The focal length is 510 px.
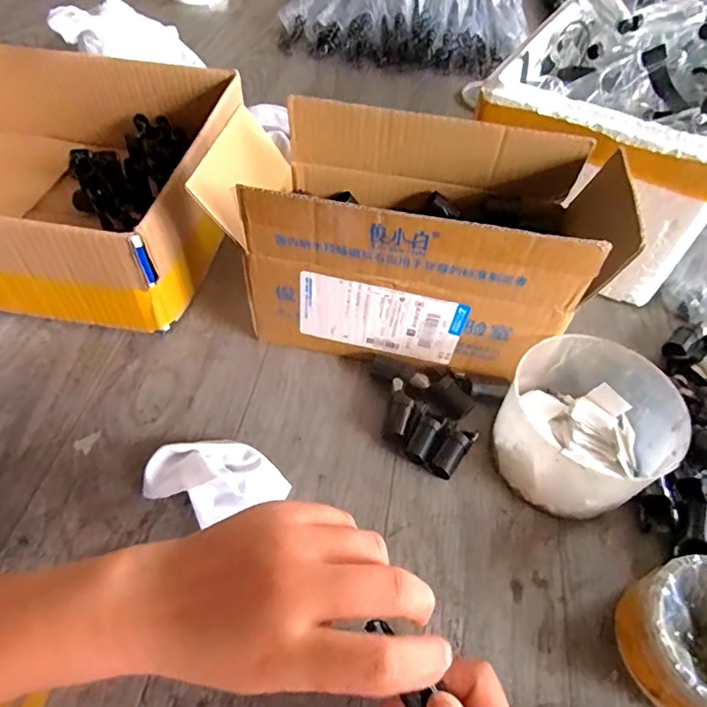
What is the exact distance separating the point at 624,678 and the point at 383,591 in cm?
21.6

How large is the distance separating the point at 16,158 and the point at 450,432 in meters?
0.607

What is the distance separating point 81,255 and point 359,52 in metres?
0.607

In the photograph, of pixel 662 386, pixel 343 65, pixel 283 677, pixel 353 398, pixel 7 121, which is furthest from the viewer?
pixel 343 65

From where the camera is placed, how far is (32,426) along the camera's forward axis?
0.400 m

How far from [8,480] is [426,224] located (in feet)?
1.139

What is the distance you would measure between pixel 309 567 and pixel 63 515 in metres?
0.238

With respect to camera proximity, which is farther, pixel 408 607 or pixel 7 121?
pixel 7 121

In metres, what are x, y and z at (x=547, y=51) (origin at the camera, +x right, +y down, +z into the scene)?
(0.197, -0.306, 0.520)

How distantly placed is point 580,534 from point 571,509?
0.072ft

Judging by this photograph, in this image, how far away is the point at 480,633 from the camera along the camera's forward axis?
12.88 inches

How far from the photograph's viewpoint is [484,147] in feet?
1.324

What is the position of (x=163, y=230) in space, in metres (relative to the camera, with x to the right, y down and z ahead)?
(-0.152, -0.099, 0.411)

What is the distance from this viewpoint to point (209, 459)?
37.7 cm

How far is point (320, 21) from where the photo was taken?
0.818 metres

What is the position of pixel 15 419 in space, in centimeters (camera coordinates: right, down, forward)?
(-26.5, 5.2, 40.3)

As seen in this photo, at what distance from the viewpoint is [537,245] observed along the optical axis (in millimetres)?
320

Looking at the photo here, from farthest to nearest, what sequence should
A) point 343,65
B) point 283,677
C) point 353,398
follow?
point 343,65 > point 353,398 > point 283,677

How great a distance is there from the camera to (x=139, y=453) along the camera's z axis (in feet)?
1.283

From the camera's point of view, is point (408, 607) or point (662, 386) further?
point (662, 386)

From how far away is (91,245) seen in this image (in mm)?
382

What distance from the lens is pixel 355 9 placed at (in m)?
0.837

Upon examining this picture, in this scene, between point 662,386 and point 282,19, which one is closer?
point 662,386
